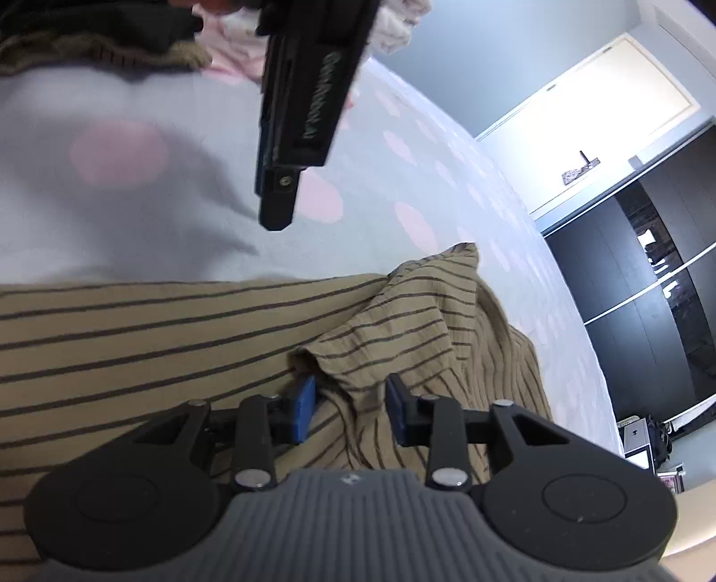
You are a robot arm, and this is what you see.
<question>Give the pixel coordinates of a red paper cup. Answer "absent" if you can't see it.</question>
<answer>absent</answer>
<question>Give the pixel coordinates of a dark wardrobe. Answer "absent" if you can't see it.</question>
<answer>column 636, row 287</answer>
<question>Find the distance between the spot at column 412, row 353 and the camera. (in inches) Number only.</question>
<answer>7</answer>
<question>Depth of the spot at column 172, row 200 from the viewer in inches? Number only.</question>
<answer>6</answer>
